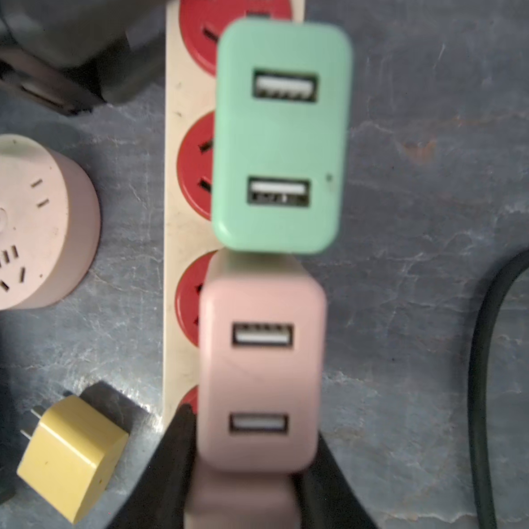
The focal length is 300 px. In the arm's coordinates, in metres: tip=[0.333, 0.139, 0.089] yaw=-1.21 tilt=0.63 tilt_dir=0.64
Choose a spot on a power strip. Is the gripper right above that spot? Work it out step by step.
Power strip: at (175, 242)
Spot straight below the gripper: (240, 424)
Gap right in the image: about -0.022 m
Gap up in the image: about 0.054 m
Image right, in the arm's axes = (cos(yaw), sin(yaw)) = (cos(-1.21), sin(-1.21)) = (0.353, -0.936)
Image up, in the arm's axes = (-sin(yaw), cos(yaw)) = (0.936, 0.353)
Move = gap right * image right + gap up * image up = -0.022 * (0.353, -0.936) + 0.054 * (0.936, 0.353) = (0.043, 0.040) m
New position = tip + move = (0.333, 0.139) + (0.043, 0.040) = (0.376, 0.179) m
Distance to move = sqrt(0.043^2 + 0.040^2) = 0.059 m
Lined up (within 0.02 m)? 0.059 >= 0.02, so no
